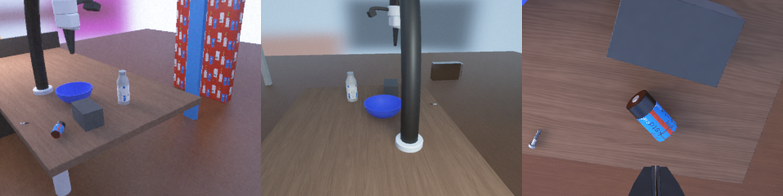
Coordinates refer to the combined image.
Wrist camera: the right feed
Is the surface at [716, 59] nearer the camera than the bolt at [533, 142] is? -> Yes
Any idea how far the box at [674, 32] is from the battery at [652, 115] in cm? Answer in a sentence. -> distance from the box at [674, 32] to the battery at [652, 115] is roughly 11.9 centimeters
Estimate the distance that separates the bolt at [533, 142] and the surface at [628, 7]. Report lengths in cm. Answer in a sentence. -> The actual distance between the bolt at [533, 142] and the surface at [628, 7] is close to 24.1 centimeters.
which one is more distant the battery at [652, 115] or the box at [674, 32]
Answer in a sentence. -> For the battery at [652, 115] versus the box at [674, 32], the deeper object is the battery.
Roughly how much farther back than the surface at [604, 6] is the surface at [620, 133] in cm? Answer in a sentence. -> In this image, the surface at [620, 133] is behind the surface at [604, 6] by roughly 7.4 centimeters.
The surface at [628, 7] is how far from the camera in cm? Answer in a sentence. -> Relative to the camera, the surface at [628, 7] sits at a depth of 30.4 centimeters.
